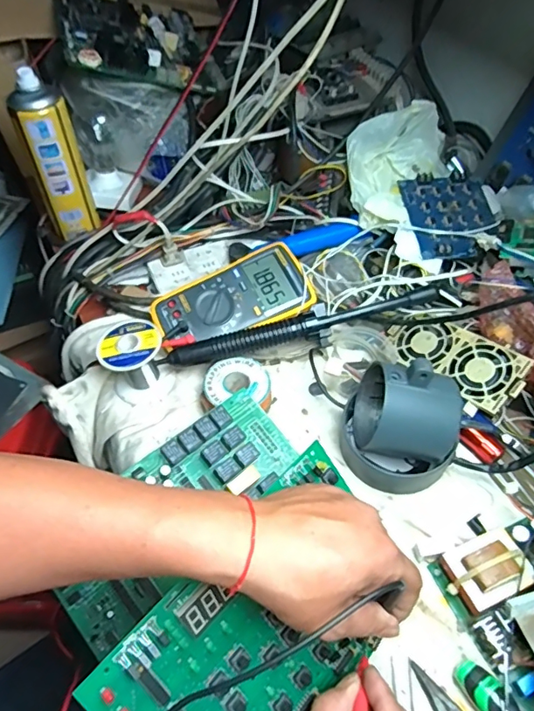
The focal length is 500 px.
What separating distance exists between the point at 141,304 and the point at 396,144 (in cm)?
37.4

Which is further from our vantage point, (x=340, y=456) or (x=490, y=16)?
(x=490, y=16)

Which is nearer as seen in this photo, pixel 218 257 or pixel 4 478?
pixel 4 478

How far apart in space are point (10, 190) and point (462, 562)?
91.4cm

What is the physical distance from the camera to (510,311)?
19.51 inches

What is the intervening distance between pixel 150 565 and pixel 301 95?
0.592 m

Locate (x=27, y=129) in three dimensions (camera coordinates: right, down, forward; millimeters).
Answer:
(-280, -264, 588)

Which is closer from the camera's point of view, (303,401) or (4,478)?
(4,478)

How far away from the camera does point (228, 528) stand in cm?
28.1

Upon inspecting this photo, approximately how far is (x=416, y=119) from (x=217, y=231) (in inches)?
11.58

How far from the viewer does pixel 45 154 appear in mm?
613

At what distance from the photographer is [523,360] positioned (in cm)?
47.7

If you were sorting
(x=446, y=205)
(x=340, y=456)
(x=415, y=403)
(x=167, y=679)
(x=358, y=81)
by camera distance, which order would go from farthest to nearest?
(x=358, y=81), (x=446, y=205), (x=340, y=456), (x=415, y=403), (x=167, y=679)

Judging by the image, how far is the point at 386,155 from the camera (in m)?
0.634

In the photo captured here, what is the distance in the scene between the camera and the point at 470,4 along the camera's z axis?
638 mm

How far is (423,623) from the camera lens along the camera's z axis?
402 mm

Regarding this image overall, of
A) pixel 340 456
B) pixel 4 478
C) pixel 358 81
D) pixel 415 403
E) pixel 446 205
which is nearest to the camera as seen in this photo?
pixel 4 478

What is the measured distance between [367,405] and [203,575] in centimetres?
26.1

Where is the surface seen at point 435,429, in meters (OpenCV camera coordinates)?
(0.146, 0.064, 0.436)

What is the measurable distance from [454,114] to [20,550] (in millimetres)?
775

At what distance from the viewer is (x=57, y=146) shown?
0.611 meters

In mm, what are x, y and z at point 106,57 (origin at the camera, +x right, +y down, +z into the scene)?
(-215, -400, 675)

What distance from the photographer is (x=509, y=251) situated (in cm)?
50.3
